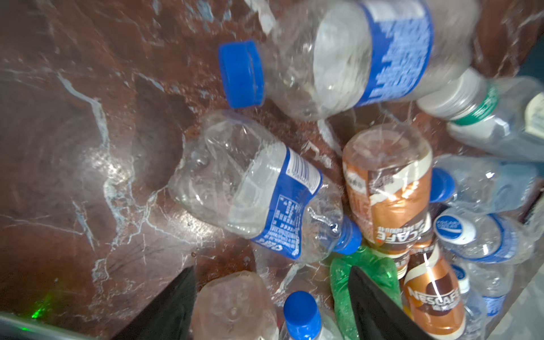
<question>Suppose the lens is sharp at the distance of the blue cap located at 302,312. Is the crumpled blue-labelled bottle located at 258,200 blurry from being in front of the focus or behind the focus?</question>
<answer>In front of the focus</answer>
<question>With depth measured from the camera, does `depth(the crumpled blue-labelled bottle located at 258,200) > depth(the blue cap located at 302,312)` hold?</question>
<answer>No</answer>
